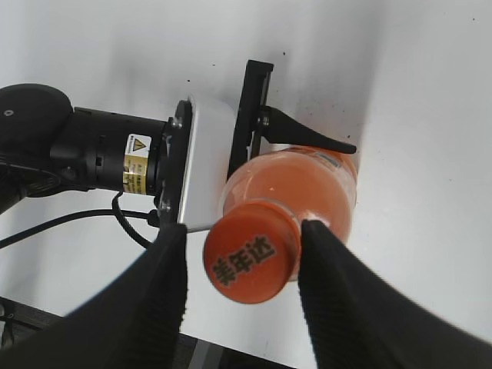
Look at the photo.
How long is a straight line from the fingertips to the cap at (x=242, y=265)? 0.009m
